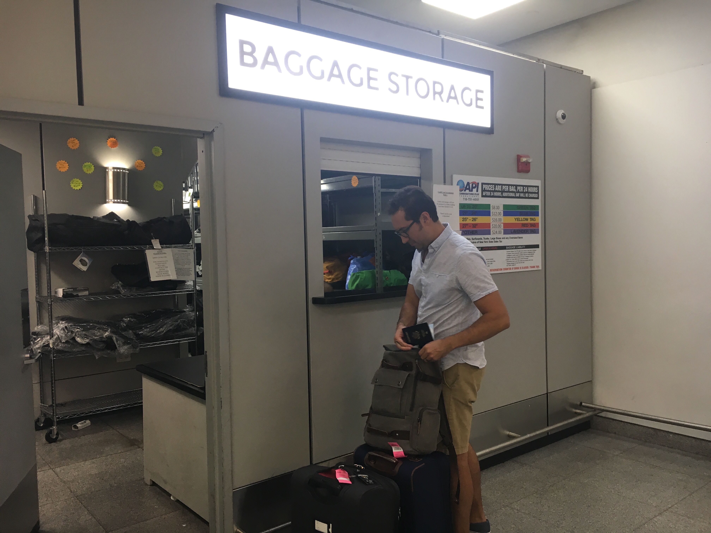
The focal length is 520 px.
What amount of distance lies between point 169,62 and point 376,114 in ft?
3.47

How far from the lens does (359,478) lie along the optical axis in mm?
1963

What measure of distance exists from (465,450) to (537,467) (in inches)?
49.4

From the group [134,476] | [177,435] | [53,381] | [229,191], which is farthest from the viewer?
[53,381]

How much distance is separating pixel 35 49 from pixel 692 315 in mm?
3919

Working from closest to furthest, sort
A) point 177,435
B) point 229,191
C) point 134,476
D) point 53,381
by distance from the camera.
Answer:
point 229,191 → point 177,435 → point 134,476 → point 53,381

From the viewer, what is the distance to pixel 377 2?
3.75 metres

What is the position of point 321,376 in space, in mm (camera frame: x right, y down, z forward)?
(-165, 536, 2555)

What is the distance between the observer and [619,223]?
384 cm

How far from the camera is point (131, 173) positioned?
4715 mm

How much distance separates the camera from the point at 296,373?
2469 mm

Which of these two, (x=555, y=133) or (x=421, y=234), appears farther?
(x=555, y=133)

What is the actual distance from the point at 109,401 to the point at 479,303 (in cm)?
356

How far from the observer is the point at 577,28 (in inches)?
162

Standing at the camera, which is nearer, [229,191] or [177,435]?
[229,191]

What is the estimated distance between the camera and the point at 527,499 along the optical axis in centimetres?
281

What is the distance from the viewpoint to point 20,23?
181 cm

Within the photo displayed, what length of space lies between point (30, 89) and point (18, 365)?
1345 millimetres

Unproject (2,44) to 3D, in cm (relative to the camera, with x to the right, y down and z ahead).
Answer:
(-120, -76, 178)

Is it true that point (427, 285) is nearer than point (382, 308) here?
Yes

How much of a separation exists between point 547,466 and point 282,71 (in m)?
2.78

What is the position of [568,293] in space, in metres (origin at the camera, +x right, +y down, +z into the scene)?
(1.55, 0.19, 3.82)

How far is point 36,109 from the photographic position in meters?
1.83
